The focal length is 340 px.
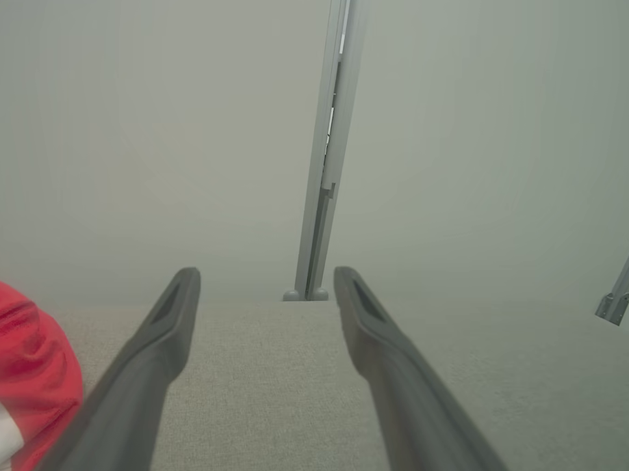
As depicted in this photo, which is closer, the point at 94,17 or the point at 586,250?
the point at 94,17

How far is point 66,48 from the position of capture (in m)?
0.52

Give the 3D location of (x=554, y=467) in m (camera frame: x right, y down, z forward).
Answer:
(0.196, 0.189, 0.276)

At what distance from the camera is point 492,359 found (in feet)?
1.36

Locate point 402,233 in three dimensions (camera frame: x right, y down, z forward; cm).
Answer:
(20.7, -0.4, 82.7)

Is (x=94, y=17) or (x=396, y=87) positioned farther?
(x=396, y=87)

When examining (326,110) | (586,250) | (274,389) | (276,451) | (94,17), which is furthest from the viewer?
(586,250)

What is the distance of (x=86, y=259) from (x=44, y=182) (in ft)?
0.54

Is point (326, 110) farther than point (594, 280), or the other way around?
point (594, 280)

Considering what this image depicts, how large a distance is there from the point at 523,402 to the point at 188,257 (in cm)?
59.8

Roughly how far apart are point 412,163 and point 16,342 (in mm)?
747

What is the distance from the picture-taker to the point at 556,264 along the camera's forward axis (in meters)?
0.99

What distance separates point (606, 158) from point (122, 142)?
1.13 m

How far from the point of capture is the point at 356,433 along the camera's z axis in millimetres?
274

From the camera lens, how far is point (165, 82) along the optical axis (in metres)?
0.58

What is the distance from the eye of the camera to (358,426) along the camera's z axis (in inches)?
11.03

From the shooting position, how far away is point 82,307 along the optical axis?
1.314ft

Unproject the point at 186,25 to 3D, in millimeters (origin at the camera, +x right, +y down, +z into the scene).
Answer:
(-219, -363, 566)

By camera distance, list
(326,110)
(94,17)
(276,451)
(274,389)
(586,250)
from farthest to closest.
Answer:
(586,250) > (326,110) > (94,17) > (274,389) > (276,451)

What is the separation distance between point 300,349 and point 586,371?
1.144ft

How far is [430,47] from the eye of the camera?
70.7 cm

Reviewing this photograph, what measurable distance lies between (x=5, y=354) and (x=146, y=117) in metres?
0.51

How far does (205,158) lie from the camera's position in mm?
642
